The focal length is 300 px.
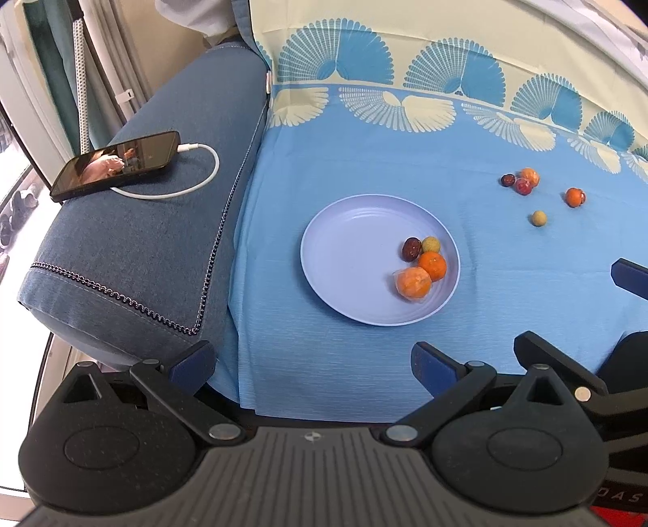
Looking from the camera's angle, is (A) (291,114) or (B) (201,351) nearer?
(B) (201,351)

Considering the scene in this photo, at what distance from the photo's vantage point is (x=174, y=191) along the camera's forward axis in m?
0.278

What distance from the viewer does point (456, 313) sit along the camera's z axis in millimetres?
331

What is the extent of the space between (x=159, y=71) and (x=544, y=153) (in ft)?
3.775

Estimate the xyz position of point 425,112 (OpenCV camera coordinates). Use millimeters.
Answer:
(250, -361, 582)

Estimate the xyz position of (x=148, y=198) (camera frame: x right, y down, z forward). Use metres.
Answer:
(-0.164, -0.072, 0.256)

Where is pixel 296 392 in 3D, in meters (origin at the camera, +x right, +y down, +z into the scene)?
(-0.020, 0.125, 0.296)

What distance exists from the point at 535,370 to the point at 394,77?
703mm

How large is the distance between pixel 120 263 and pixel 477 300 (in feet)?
1.287

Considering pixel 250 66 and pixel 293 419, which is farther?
pixel 250 66

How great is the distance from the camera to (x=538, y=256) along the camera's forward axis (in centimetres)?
36.8

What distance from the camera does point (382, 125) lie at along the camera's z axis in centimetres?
56.0

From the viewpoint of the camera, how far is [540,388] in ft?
0.241

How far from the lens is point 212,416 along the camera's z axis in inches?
2.58

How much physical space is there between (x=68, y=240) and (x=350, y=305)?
1.018 ft

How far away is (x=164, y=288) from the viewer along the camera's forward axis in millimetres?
250

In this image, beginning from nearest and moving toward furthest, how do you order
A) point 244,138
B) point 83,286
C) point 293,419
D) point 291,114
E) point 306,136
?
1. point 83,286
2. point 293,419
3. point 244,138
4. point 306,136
5. point 291,114

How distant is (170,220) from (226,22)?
606mm

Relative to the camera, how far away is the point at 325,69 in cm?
57.1

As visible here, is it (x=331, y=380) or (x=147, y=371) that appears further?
(x=331, y=380)

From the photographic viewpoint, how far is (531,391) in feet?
0.230

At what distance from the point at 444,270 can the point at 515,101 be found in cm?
61.1

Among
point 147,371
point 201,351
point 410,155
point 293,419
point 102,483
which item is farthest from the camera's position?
point 410,155
